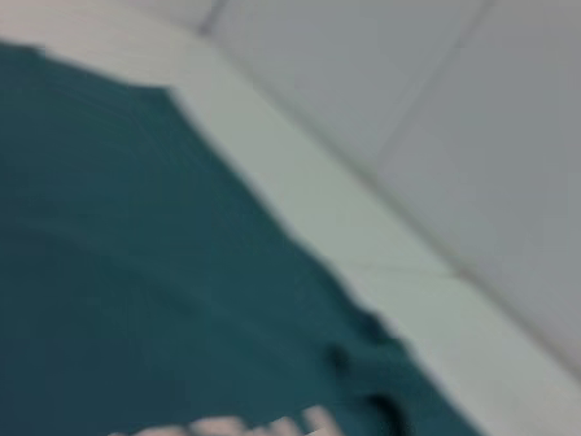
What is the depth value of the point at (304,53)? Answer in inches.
45.2 inches.

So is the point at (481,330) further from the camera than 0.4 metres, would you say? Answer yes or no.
Yes.

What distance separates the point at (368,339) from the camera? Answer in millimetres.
627 millimetres.

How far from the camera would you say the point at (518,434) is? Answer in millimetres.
657 millimetres.

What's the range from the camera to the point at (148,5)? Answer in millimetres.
1155 millimetres.

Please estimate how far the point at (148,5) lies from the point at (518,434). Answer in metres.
0.800 metres.

